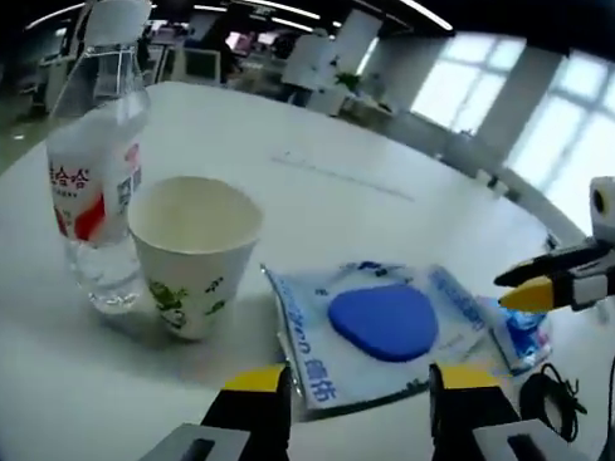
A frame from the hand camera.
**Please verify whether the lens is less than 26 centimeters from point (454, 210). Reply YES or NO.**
NO.

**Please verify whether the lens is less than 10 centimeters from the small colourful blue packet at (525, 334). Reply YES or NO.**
NO.

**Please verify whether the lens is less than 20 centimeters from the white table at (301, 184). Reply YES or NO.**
NO.

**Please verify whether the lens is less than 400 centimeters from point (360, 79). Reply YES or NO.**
YES.

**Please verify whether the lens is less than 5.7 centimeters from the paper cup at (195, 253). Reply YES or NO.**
NO.

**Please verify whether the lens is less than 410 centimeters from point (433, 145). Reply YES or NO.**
YES.

